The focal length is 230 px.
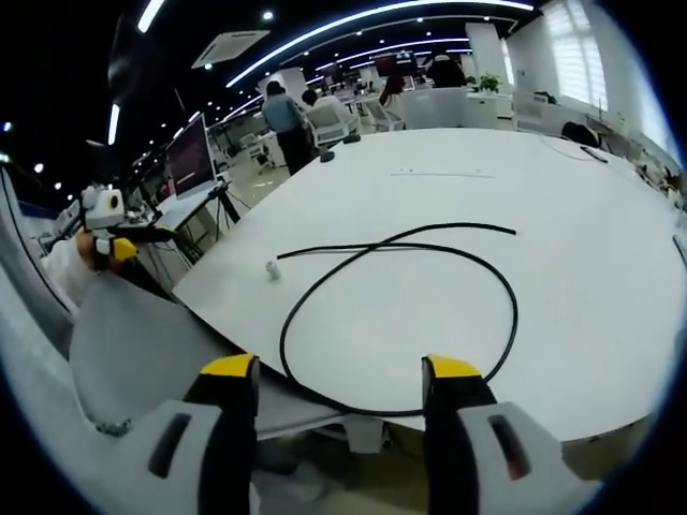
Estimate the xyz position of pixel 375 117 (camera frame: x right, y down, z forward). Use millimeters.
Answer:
(397, -1784, 2448)

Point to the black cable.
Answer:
(370, 248)

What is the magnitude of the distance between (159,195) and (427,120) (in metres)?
5.513

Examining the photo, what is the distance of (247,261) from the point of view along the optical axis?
1.649 feet

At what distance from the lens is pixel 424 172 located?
1.913 ft

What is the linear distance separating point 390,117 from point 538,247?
2.514 meters

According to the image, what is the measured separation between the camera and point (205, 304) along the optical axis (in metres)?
0.427

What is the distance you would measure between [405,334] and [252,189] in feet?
13.589

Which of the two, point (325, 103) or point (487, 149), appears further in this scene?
point (325, 103)

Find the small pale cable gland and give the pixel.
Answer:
(273, 268)

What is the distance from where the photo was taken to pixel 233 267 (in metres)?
0.500

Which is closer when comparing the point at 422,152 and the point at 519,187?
the point at 519,187

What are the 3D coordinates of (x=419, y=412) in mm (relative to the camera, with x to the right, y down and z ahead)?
(78, 158, 184)

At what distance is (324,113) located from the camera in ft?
7.625

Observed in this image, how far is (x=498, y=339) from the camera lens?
8.28 inches

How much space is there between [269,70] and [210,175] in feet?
20.984

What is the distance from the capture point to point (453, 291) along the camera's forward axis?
28.4 centimetres

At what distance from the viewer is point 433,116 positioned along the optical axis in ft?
3.720

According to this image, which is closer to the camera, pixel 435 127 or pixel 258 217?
pixel 258 217
